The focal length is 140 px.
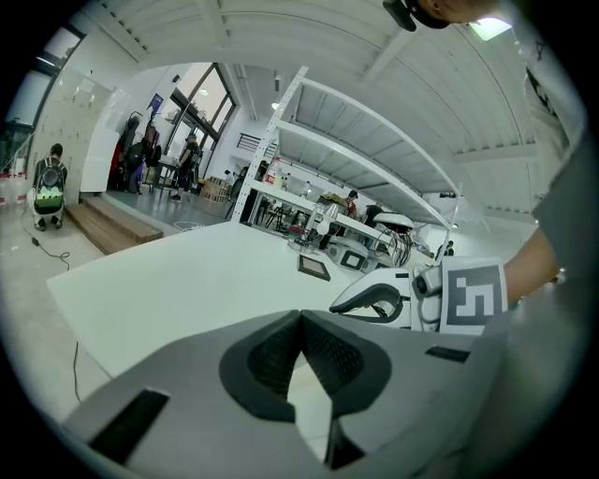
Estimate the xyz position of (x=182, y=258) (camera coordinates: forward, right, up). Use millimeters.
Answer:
(250, -248, -45)

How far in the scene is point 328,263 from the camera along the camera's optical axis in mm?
661

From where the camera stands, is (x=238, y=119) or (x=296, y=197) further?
(x=238, y=119)

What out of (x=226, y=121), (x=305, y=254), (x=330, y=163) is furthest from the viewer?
(x=226, y=121)

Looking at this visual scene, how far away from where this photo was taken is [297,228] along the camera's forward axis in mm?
2342

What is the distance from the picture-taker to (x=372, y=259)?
3.954 ft

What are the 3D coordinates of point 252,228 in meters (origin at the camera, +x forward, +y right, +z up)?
(0.791, -0.265, 0.052)

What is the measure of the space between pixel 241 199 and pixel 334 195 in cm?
81.1

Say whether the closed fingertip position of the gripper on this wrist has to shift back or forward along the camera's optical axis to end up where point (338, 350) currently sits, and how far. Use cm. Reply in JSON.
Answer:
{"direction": "back", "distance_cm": 5.0}

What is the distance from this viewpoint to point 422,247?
1217 mm

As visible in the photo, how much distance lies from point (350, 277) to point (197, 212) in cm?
289.5

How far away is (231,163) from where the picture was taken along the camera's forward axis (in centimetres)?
581.7

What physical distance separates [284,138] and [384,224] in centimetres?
105.3

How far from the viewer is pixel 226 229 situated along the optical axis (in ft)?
1.89

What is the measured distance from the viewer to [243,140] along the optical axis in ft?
18.58

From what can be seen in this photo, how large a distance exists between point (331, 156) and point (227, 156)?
254.27 inches

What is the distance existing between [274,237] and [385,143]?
1.31 meters

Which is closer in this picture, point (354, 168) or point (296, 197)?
point (296, 197)

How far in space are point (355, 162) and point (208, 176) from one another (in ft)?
20.46

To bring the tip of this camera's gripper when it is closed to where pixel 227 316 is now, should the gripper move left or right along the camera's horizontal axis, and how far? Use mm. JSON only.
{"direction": "left", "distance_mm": 110}

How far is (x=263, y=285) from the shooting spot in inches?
11.45

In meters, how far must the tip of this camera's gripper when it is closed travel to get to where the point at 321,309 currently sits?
0.20

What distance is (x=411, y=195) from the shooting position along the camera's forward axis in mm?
900

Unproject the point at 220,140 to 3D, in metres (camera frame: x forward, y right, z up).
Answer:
(4.842, -3.298, 4.132)

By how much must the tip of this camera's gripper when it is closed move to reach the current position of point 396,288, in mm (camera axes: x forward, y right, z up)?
(33, 110, -8)

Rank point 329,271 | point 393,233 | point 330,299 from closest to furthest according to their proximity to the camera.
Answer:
point 330,299, point 329,271, point 393,233

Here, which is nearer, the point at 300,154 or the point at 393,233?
the point at 393,233
